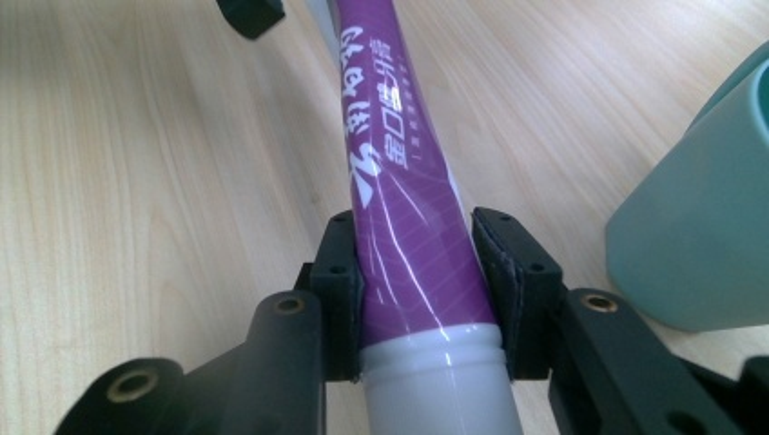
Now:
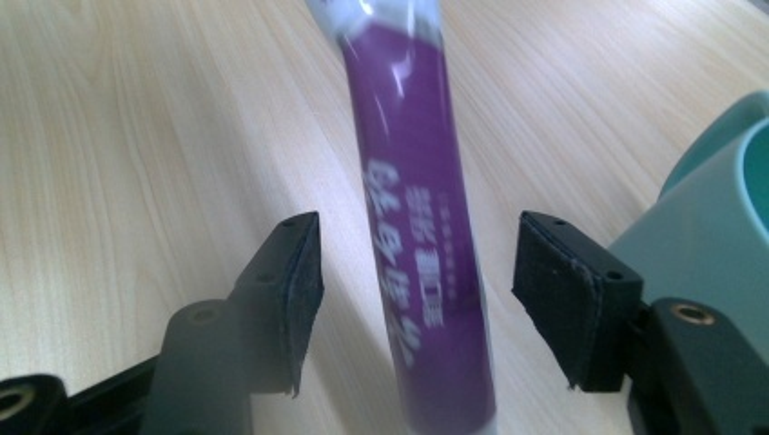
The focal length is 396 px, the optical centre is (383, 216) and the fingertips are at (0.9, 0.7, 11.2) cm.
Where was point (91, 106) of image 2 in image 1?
[114, 64]
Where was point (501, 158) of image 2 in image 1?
[513, 122]
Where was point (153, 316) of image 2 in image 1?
[165, 256]
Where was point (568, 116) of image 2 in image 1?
[581, 84]
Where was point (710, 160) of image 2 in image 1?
[723, 101]
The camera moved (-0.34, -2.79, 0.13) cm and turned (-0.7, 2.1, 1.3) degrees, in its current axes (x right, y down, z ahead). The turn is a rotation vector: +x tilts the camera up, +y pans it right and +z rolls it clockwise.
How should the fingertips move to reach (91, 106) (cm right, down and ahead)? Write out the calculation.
Same point in image 1: (114, 64)
Lens distortion: small
Corrected for the turn = (114, 64) rotated by (0.7, -2.1, -1.3) degrees = (87, 61)
Parallax in y = 61 - 106 = -45 px
Pixels from centre = 61 - 216 = -155 px
Depth = (focal length * move down - pixels from centre * move ahead) / parallax = (396 * (-2.79) - (-155) * 0.13) / (-45) = (-1104.84 - (-20.15)) / (-45) = -1084.69 / (-45) = 24.1 cm
Right of the camera ≈ -18.0 cm
Down from the camera ≈ -6.8 cm
From the fingertips = (right, down, depth) - fingertips = (-18.0, -6.8, 24.1) - (0.9, 0.7, 11.2) = (-18.9, -7.5, 12.9) cm
Between the fingers? no
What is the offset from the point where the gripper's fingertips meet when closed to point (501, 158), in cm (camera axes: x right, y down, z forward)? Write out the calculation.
Same point in image 1: (513, 122)
Lens distortion: small
Corrected for the turn = (513, 122) rotated by (0.7, -2.1, -1.3) degrees = (495, 115)
Parallax in y = 115 - 158 = -43 px
Pixels from centre = 115 - 216 = -101 px
Depth = (focal length * move down - pixels from centre * move ahead) / parallax = (396 * (-2.79) - (-101) * 0.13) / (-43) = (-1104.84 - (-13.13)) / (-43) = -1091.71 / (-43) = 25.4 cm
Right of the camera = (x - centre x) * depth / focal length = (501 - 383) * 25.4 / 396 = 7.6 cm
Down from the camera = (y - centre y) * depth / focal length = (158 - 216) * 25.4 / 396 = -3.7 cm
From the fingertips = (right, down, depth) - fingertips = (7.6, -3.7, 25.4) - (0.9, 0.7, 11.2) = (6.7, -4.4, 14.2) cm
Between the fingers? no
